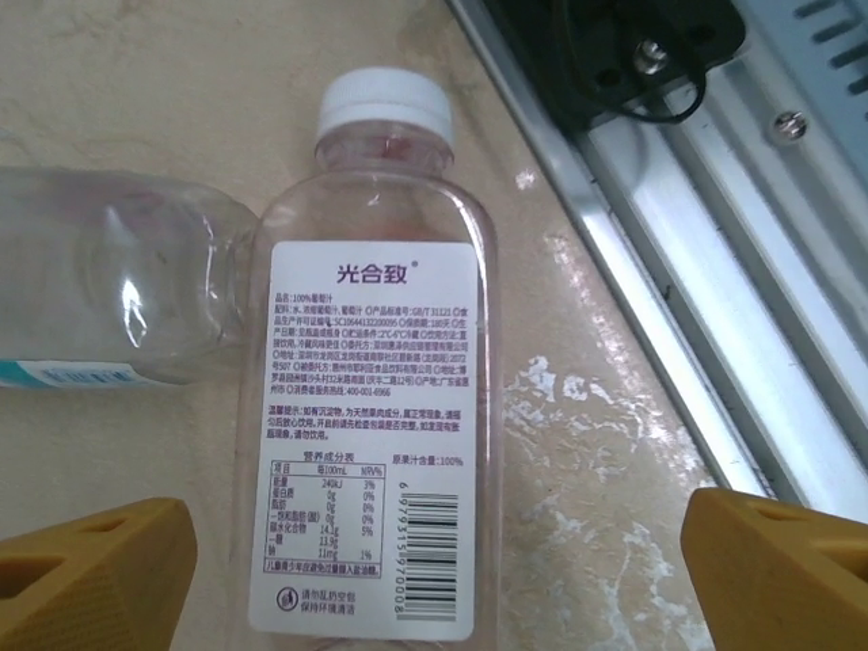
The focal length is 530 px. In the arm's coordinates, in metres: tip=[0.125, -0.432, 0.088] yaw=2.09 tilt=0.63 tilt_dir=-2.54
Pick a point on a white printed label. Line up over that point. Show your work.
White printed label: pixel (366, 532)
Where the gripper would land: (440, 491)
Error right in the image ≈ -0.018 m
Error up in the image ≈ -0.009 m
Image right, in the arm's axes = (cos(yaw), sin(yaw)) = (cos(2.09), sin(2.09)) = (-0.496, 0.868)
Image up, in the arm's axes = (-sin(yaw), cos(yaw)) = (-0.868, -0.496)
Move = error right · image right + error up · image up = -0.018 · (-0.496, 0.868) + (-0.009) · (-0.868, -0.496) = (0.017, -0.011) m
New position = tip + move = (0.125, -0.432) + (0.017, -0.011) = (0.142, -0.443) m
Distance to move = √(0.017² + (-0.011)²) = 0.02025 m
Lined up to begin with (within 0.02 m)? 0.02025 ≥ 0.02, so no
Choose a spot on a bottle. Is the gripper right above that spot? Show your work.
Bottle: pixel (125, 265)
Where the gripper would land: (440, 491)
Error right in the image ≈ -0.075 m
Error up in the image ≈ 0.052 m
Image right, in the arm's axes = (cos(yaw), sin(yaw)) = (cos(2.09), sin(2.09)) = (-0.496, 0.868)
Image up, in the arm's axes = (-sin(yaw), cos(yaw)) = (-0.868, -0.496)
Move = error right · image right + error up · image up = -0.075 · (-0.496, 0.868) + 0.052 · (-0.868, -0.496) = (-0.008, -0.091) m
New position = tip + move = (0.125, -0.432) + (-0.008, -0.091) = (0.117, -0.523) m
Distance to move = √((-0.008)² + (-0.091)²) = 0.091 m
Lined up (within 0.02 m)? 0.091 ≥ 0.02, so no
